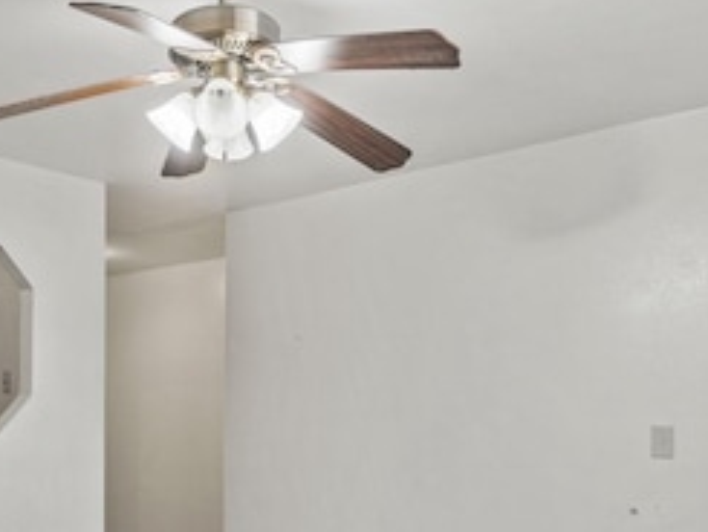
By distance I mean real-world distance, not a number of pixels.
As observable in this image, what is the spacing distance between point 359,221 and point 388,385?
84cm

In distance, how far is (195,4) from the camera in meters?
2.40

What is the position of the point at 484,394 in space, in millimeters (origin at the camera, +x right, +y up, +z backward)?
(570, -589, -3788)

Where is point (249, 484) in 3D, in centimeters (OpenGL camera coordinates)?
(-59, -124, -462)

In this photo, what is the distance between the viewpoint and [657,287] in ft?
11.1

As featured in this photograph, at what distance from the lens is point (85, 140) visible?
355 centimetres

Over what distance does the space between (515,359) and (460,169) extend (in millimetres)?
911

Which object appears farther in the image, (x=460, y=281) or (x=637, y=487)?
(x=460, y=281)

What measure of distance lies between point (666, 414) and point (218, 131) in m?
2.11

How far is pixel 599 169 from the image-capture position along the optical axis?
359 cm

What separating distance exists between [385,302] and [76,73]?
1.90 meters

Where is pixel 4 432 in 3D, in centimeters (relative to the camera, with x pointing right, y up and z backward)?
(-160, -76, -367)

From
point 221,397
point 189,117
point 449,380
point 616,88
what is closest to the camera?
point 189,117

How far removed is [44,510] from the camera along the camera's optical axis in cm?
377

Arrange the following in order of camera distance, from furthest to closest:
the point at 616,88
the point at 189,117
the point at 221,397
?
1. the point at 221,397
2. the point at 616,88
3. the point at 189,117

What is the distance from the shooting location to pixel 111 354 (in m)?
7.11

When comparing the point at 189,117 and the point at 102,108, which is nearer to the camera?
the point at 189,117

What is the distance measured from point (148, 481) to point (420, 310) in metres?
3.57

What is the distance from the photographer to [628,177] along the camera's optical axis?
352cm

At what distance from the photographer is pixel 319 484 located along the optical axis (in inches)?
170

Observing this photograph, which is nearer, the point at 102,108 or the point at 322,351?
the point at 102,108

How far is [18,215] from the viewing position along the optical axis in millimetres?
3859

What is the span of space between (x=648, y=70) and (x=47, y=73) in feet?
6.50
